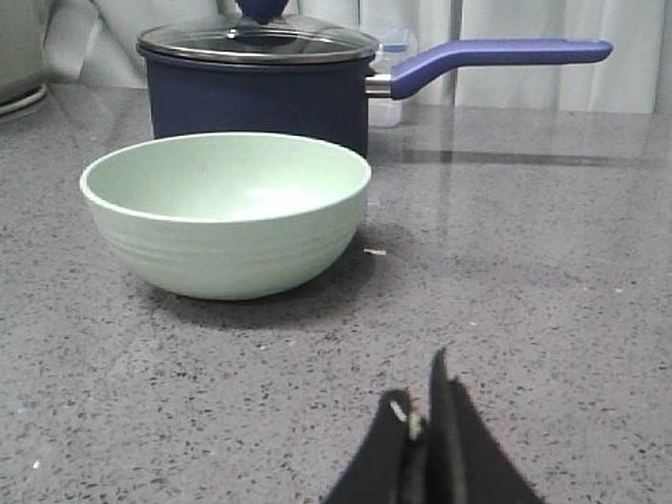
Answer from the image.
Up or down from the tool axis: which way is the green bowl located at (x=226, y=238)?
down
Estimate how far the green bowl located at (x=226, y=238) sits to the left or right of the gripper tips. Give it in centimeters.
7.7 cm left
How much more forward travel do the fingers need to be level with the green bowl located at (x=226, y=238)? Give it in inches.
6.4 in
